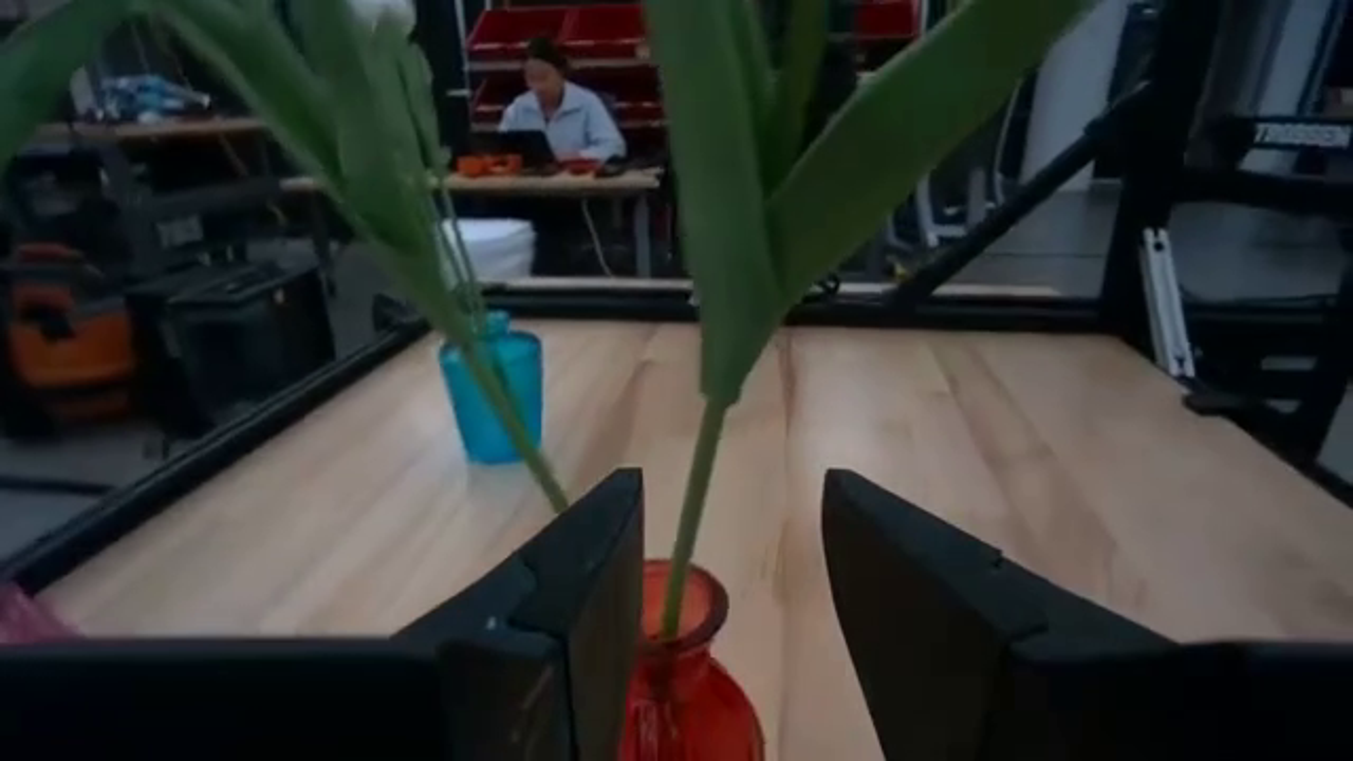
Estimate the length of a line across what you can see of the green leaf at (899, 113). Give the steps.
Actual size ≈ 1.4 cm
Edge pixels: (867, 81), (942, 156)
Apparent size = √((942 − 867)² + (156 − 81)²) = 106 px
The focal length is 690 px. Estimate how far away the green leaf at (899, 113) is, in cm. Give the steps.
Distance from the camera = focal length × actual size / apparent size = 690 × 1.4 / 106 = 9.1 cm
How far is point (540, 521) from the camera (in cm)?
41.5
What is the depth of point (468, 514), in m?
0.42
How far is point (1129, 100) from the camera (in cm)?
62.5
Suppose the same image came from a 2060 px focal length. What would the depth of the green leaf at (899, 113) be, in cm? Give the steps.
Distance from the camera = focal length × actual size / apparent size = 2060 × 1.4 / 106 = 27.2 cm
